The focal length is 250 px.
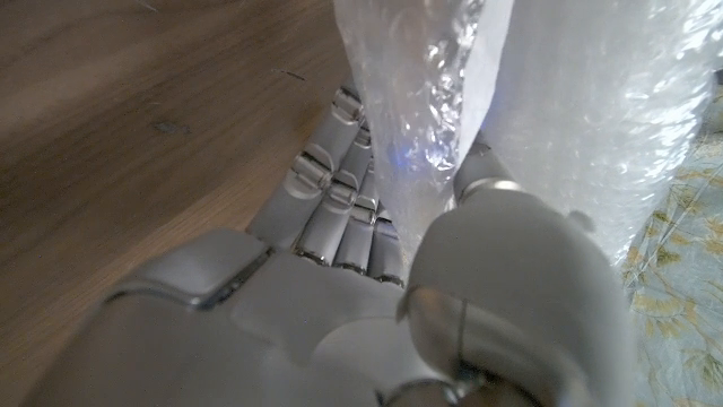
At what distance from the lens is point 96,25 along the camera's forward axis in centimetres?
13.8

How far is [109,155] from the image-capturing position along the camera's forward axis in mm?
171

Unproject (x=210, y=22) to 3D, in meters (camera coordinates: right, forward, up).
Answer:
(-0.108, 0.174, 0.122)

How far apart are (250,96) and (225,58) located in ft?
0.110

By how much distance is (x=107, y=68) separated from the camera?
0.149 meters

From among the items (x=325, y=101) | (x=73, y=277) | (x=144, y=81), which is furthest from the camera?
(x=325, y=101)

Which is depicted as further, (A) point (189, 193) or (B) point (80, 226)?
(A) point (189, 193)

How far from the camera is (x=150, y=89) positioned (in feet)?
0.555

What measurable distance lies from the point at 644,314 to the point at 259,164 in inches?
29.95

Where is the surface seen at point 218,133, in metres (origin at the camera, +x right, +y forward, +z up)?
(-0.129, 0.219, 0.063)

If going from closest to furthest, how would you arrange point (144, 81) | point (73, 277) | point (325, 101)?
point (144, 81)
point (73, 277)
point (325, 101)

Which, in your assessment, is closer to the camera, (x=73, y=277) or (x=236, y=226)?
(x=73, y=277)

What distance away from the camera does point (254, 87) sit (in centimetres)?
22.1

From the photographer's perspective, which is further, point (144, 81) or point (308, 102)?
point (308, 102)

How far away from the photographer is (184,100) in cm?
18.6

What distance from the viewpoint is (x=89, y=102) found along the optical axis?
151 mm

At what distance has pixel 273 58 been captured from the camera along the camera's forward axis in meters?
0.220

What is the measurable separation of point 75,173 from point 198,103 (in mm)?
86

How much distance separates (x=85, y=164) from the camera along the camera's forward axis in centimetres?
16.4

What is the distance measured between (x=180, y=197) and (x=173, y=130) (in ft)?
0.189

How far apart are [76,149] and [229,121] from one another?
0.096 m

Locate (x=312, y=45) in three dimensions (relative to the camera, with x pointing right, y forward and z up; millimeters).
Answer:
(-52, 241, 148)

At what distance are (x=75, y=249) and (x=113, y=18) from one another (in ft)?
0.497
